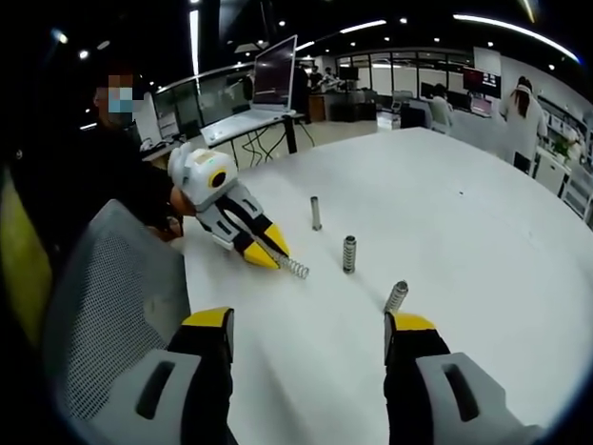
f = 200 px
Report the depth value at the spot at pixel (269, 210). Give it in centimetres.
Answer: Approximately 40.5 centimetres.
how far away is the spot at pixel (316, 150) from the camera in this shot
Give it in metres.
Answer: Approximately 0.665 metres.
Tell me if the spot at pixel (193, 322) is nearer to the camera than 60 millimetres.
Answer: No.
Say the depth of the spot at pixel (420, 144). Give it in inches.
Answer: Approximately 25.5 inches.
